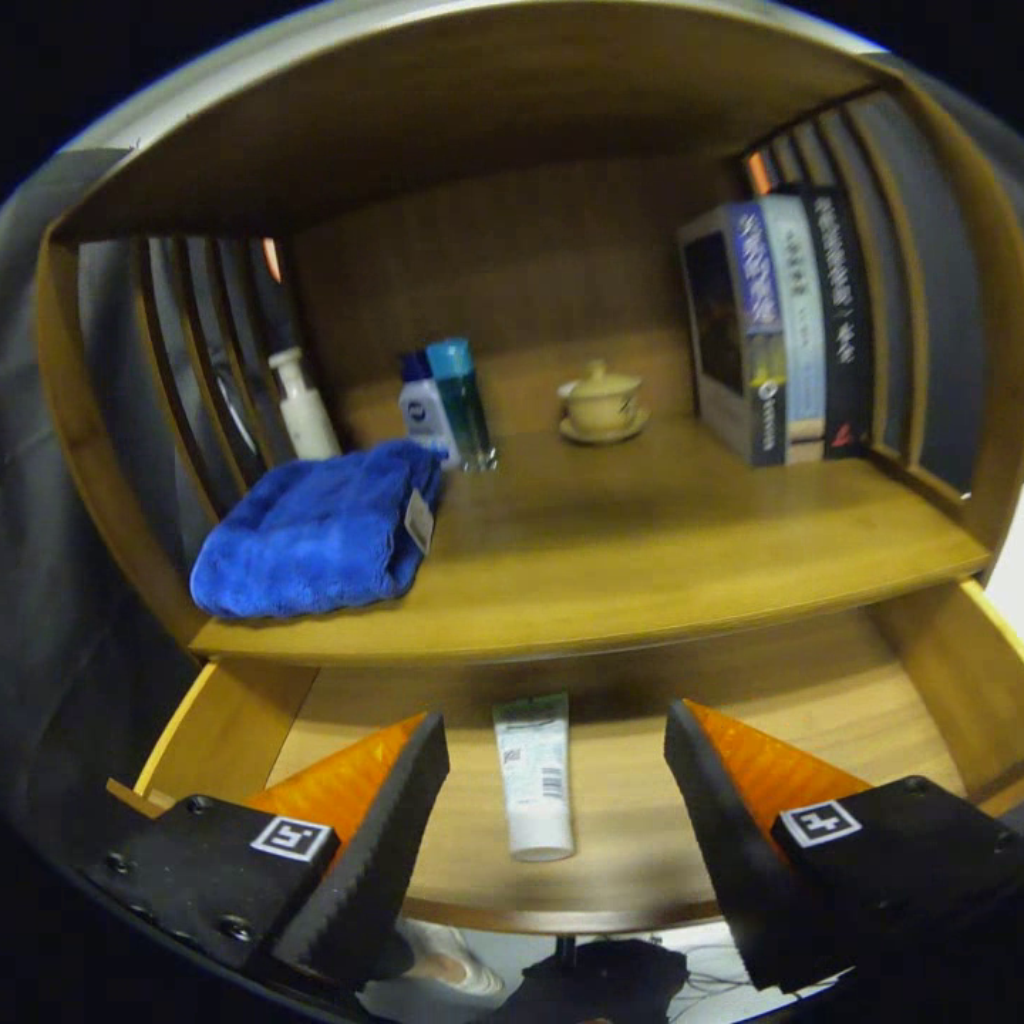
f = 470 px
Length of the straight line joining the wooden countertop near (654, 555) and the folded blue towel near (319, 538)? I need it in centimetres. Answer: Measured point to point, the wooden countertop and the folded blue towel are 21.2cm apart.
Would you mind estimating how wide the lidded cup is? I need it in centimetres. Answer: The lidded cup is approximately 7.1cm in width.
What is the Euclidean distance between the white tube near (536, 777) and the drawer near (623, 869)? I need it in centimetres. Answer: The white tube and the drawer sit about 8.9cm from each other.
